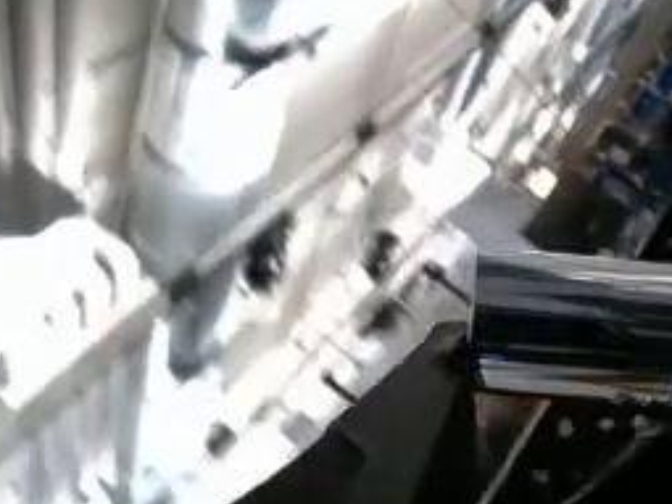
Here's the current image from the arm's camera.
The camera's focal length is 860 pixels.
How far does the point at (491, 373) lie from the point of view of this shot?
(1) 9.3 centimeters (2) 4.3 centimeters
(1) 9.3 centimeters
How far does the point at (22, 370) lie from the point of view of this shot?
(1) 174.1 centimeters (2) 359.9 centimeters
(2) 359.9 centimeters
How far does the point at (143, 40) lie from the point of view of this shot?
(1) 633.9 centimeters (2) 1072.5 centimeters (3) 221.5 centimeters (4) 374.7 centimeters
(4) 374.7 centimeters
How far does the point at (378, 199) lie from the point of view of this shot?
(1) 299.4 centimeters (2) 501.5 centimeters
(2) 501.5 centimeters
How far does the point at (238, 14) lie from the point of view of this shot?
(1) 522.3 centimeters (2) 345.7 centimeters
(2) 345.7 centimeters
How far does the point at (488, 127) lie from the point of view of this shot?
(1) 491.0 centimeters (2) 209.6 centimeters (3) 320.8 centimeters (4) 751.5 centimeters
(1) 491.0 centimeters
